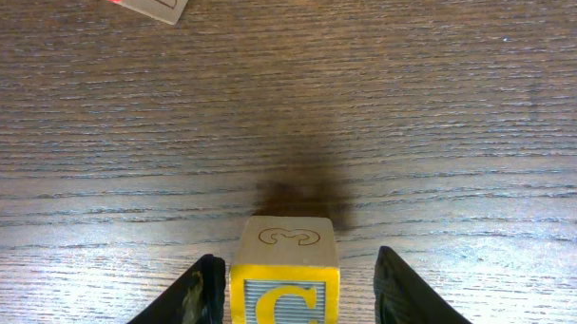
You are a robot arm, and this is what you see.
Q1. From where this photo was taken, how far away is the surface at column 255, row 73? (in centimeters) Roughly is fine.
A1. 10 centimeters

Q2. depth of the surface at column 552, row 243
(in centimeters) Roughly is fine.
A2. 11 centimeters

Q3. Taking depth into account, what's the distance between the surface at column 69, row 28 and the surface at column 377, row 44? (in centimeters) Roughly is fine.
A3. 10 centimeters

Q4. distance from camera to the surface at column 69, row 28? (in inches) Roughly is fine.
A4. 4 inches

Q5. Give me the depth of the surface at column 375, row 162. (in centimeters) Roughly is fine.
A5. 10 centimeters

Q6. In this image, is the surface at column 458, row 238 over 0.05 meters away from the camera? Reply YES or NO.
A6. YES

